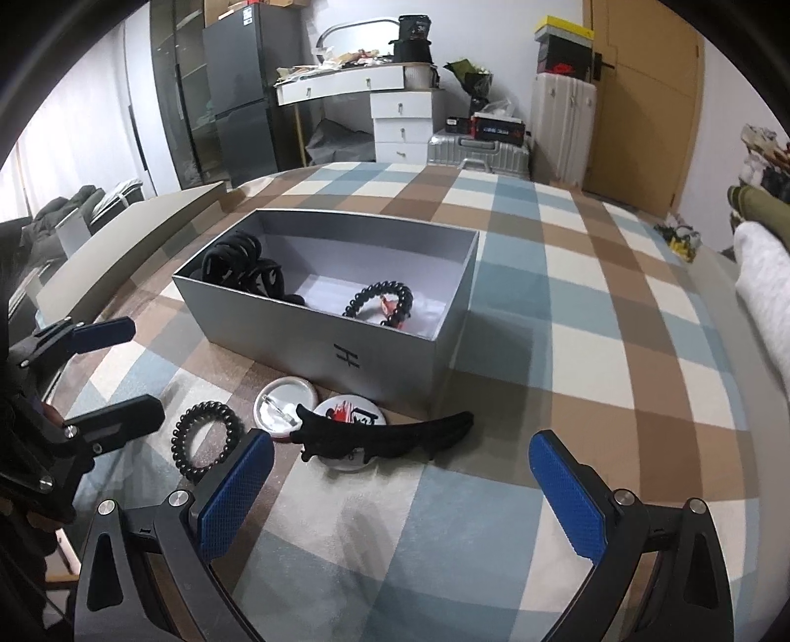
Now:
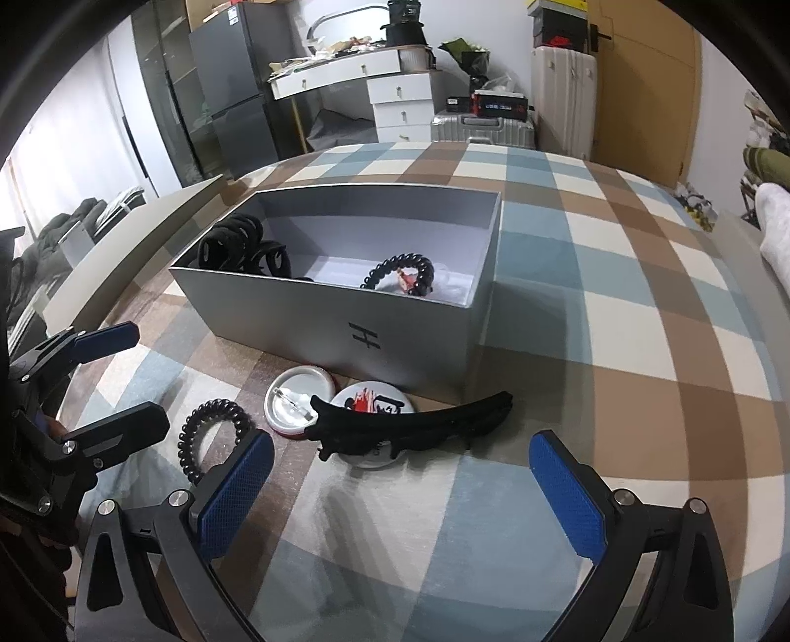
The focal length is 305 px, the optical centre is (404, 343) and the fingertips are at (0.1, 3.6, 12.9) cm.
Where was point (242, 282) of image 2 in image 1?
[240, 299]
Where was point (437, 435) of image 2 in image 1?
[405, 445]
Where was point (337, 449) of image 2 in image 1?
[318, 452]
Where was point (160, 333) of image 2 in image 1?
[156, 333]
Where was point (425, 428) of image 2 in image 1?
[395, 439]
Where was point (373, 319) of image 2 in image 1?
[354, 342]
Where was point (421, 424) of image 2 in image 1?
[391, 435]
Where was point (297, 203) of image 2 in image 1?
[293, 224]
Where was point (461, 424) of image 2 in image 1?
[426, 438]
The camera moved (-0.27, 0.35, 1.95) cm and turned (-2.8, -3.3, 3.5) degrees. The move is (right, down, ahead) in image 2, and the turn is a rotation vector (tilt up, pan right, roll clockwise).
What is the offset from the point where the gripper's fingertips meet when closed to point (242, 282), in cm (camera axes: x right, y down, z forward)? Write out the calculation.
Same point in image 1: (240, 299)
Lens distortion: large, but it has little effect on this depth
Corrected for the turn = (240, 299) rotated by (2.8, 3.3, -3.5) degrees = (258, 295)
Parallax in x = 258 - 242 = 16 px
Pixels from centre = 258 - 404 = -146 px
Depth = (focal length · move right - pixels from centre · move ahead) / parallax = (305 · (-0.27) - (-146) · 1.95) / 16 = (-82.35 - (-284.7)) / 16 = 202.35 / 16 = 12.6 cm
Right of the camera ≈ -7.5 cm
Down from the camera ≈ -2.9 cm
Offset = (right, down, depth) - fingertips = (-7.5, -2.9, 12.6) - (0.1, 3.6, 12.9) = (-7.6, -6.5, -0.3) cm
Is that point where the fingertips would close? no
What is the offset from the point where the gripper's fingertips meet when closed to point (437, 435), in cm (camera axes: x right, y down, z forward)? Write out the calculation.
Same point in image 1: (405, 445)
Lens distortion: small
Corrected for the turn = (405, 445) rotated by (2.8, 3.3, -3.5) degrees = (428, 428)
Parallax in x = 428 - 437 = -9 px, too small to triangulate
Estimated depth ≈ 12.1 cm
Right of the camera ≈ 1.4 cm
Down from the camera ≈ 3.8 cm
Offset = (right, down, depth) - fingertips = (1.4, 3.8, 12.1) - (0.1, 3.6, 12.9) = (1.3, 0.2, -0.8) cm
Is that point where the fingertips would close? yes
